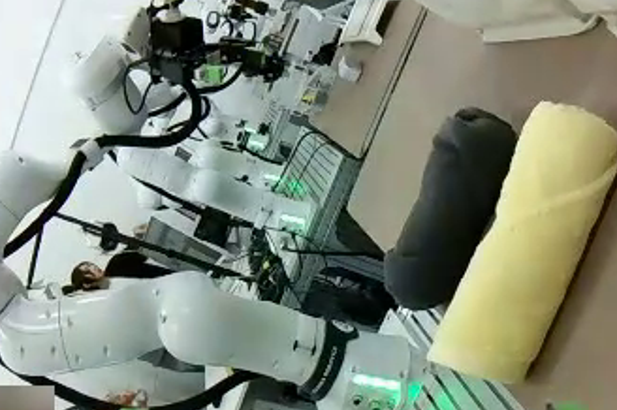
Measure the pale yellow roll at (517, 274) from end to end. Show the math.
Physical size ≈ 21.1 cm
Edge pixels: (475, 374), (586, 113)
Size in the image = √((586 − 475)² + (374 − 113)²) = 284 px
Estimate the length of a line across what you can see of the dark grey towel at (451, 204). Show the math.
Physical size ≈ 20.5 cm
Edge pixels: (410, 306), (489, 113)
Size in the image = √((489 − 410)² + (306 − 113)²) = 209 px
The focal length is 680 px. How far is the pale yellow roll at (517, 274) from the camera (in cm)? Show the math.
Distance = focal length × physical size ÷ size in the image = 680 × 21.1 ÷ 284 = 50.5 cm
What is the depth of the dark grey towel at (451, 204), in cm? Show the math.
Distance = focal length × physical size ÷ size in the image = 680 × 20.5 ÷ 209 = 66.7 cm
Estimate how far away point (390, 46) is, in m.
2.160
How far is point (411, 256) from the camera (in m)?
0.667
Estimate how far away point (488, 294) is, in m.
0.500
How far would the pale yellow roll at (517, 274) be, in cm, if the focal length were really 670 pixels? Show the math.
Distance = focal length × physical size ÷ size in the image = 670 × 21.1 ÷ 284 = 49.8 cm
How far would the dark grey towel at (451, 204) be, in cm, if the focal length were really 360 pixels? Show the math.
Distance = focal length × physical size ÷ size in the image = 360 × 20.5 ÷ 209 = 35.3 cm
